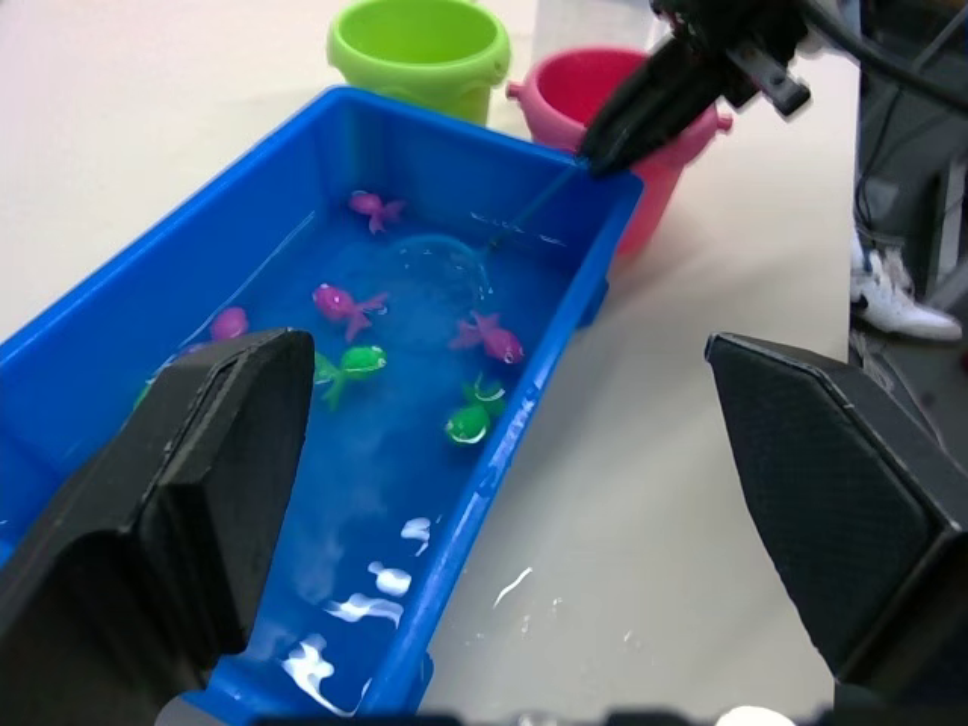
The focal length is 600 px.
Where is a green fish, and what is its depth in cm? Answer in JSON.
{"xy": [469, 424], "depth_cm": 29.4}
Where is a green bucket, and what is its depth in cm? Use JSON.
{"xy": [425, 71], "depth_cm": 35.8}
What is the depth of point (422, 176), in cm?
37.4
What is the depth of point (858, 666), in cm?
6.6
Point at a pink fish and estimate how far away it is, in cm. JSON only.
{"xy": [502, 347], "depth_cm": 32.6}
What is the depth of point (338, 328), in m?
0.325
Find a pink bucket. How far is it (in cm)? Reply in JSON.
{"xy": [566, 89], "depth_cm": 39.0}
